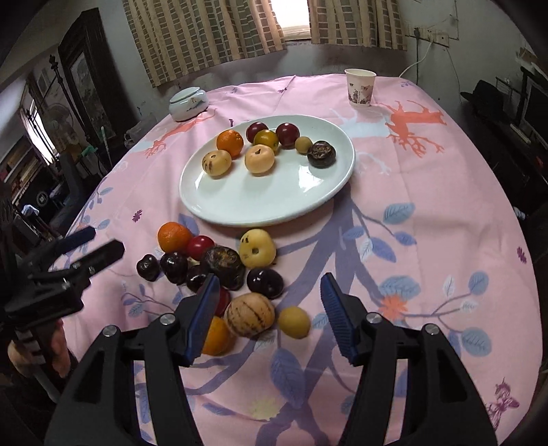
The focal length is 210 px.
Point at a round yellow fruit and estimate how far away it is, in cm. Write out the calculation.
Pixel: (257, 248)
Edge pixels: (238, 250), (275, 246)
Span in the image = √((275 − 238)² + (250 − 246)²) = 37 px
True span ≈ 3.5 cm
Distance = focal length × true span ÷ span in the image = 210 × 3.5 ÷ 37 = 19.9 cm
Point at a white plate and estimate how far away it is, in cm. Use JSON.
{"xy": [238, 199], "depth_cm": 27.8}
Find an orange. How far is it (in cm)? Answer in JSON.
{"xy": [231, 141], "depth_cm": 31.5}
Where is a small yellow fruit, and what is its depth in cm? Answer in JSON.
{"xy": [294, 321], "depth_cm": 15.6}
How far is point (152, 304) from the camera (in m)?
0.21
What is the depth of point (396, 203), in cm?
21.6
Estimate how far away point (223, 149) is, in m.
0.32
